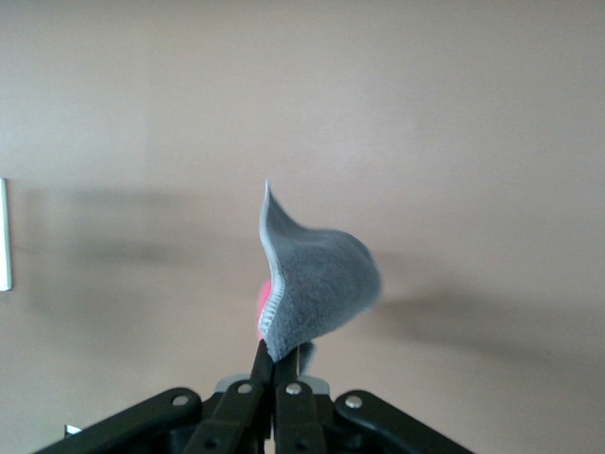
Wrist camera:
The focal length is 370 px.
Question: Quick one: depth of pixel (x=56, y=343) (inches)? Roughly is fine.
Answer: about 30 in

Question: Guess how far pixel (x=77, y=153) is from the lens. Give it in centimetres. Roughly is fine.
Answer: about 70 cm

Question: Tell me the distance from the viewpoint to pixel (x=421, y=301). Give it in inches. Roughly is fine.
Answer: about 20 in

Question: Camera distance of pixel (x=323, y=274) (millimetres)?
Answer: about 162 mm

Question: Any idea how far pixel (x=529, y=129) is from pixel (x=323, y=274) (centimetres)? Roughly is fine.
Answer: about 43 cm

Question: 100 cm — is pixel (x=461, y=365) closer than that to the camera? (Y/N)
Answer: Y

